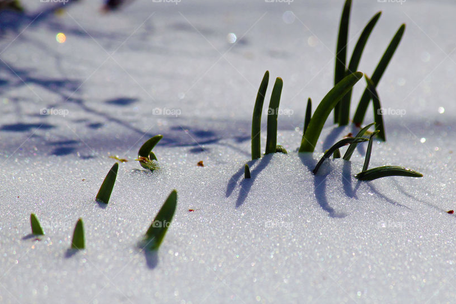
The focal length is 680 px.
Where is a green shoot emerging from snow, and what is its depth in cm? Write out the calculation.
Location: (377, 75)
Endpoints: (355, 124), (403, 25)
Size in the image = sqrt((403 - 355)^2 + (124 - 25)^2) = 110 px
Actual size ≈ 7.9 cm
Depth = focal length * actual size / size in the image = 680 * 7.9 / 110 = 48.8 cm
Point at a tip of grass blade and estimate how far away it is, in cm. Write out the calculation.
Location: (387, 173)
Endpoints: (355, 175), (423, 175)
Size in the image = 423 - 355 = 68 px
Actual size ≈ 4.2 cm
Depth = focal length * actual size / size in the image = 680 * 4.2 / 68 = 42.0 cm
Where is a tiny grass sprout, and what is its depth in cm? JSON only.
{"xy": [342, 49], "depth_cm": 49.9}
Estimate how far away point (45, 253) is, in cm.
36.1
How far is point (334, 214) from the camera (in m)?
0.40
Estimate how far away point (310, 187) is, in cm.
41.9
